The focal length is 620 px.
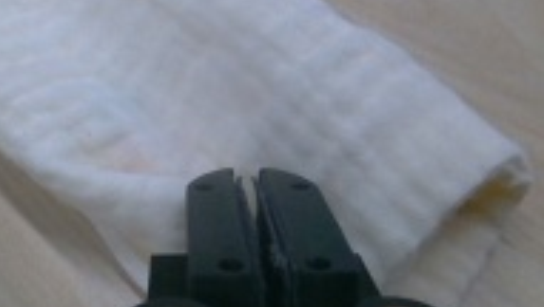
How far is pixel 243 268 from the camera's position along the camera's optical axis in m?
0.075

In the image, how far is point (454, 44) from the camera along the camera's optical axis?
0.143 m

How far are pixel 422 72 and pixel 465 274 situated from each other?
0.036 metres

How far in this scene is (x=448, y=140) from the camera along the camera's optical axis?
10.3 centimetres

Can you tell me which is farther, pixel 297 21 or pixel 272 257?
pixel 297 21

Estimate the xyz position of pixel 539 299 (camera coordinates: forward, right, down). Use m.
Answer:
(0.114, 0.046, 0.026)

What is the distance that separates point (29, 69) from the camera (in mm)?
129

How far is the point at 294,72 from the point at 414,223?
0.117 feet

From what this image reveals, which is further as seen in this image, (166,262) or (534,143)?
(534,143)

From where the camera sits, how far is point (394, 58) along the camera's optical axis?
116 millimetres

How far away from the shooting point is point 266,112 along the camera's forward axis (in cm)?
11.5

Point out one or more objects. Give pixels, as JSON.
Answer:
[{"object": "band", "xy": [132, 44]}]

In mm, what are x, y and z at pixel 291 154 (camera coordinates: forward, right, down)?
(109, 3, 0)

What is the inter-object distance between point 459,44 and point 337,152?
0.053m

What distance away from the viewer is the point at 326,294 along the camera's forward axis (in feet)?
0.244

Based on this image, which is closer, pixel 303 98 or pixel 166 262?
pixel 166 262

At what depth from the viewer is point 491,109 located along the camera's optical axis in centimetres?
13.4

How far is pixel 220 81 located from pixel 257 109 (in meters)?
0.011
